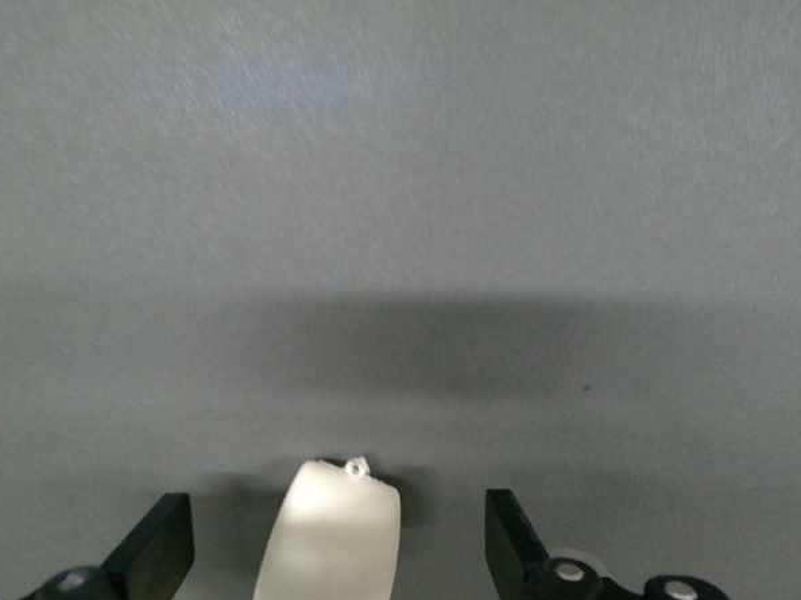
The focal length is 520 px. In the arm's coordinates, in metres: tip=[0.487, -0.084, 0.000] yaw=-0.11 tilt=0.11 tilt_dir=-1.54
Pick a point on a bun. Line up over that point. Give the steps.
Bun: at (327, 556)
Where the gripper would land: (340, 526)
Offset right in the image ≈ -0.003 m
Offset up in the image ≈ 0.005 m (as if seen from straight overhead; perspective puts the point's pixel below the landing spot)
Image right, in the arm's axes = (cos(yaw), sin(yaw)) = (cos(-0.11), sin(-0.11)) = (0.994, -0.110)
Image up, in the arm's axes = (-sin(yaw), cos(yaw)) = (0.110, 0.994)
Move = offset right × image right + offset up × image up = -0.003 × (0.994, -0.110) + 0.005 × (0.110, 0.994) = (-0.002, 0.005) m
New position = tip + move = (0.487, -0.084) + (-0.002, 0.005) = (0.485, -0.079) m
Distance to move = √((-0.002)² + 0.005²) = 0.005 m
Lined up already (within 0.02 m)? 0.005 < 0.02, so yes
